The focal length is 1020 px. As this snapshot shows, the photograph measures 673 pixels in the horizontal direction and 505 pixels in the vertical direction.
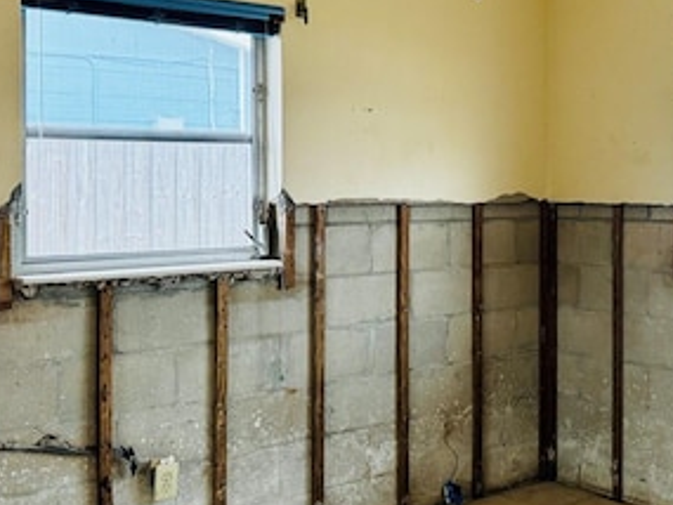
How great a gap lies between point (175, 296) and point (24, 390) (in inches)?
22.7

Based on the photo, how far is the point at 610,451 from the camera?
176 inches

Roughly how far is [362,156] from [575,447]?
66.1 inches

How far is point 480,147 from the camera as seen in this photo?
14.8ft

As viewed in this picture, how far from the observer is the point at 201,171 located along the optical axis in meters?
3.86

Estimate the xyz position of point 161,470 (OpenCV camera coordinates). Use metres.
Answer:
(-0.60, 0.76, 3.77)

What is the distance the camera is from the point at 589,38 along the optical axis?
448 centimetres

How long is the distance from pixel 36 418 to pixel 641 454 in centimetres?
241

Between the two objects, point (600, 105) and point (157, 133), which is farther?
point (600, 105)

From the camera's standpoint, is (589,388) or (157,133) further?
(589,388)

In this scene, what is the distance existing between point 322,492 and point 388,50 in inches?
70.7

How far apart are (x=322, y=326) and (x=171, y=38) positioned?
4.05ft

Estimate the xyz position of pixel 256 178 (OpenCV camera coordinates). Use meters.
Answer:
(-0.30, -0.29, 3.98)

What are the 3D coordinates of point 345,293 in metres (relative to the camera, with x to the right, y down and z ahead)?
(0.04, 0.16, 4.18)

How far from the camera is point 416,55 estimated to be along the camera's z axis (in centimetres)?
430

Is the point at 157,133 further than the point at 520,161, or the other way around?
the point at 520,161

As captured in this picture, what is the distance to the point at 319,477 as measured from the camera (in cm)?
413

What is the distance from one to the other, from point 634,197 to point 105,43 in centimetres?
221

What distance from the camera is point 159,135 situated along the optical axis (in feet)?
12.3

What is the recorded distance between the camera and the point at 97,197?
3666 millimetres

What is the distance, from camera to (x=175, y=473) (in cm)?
381
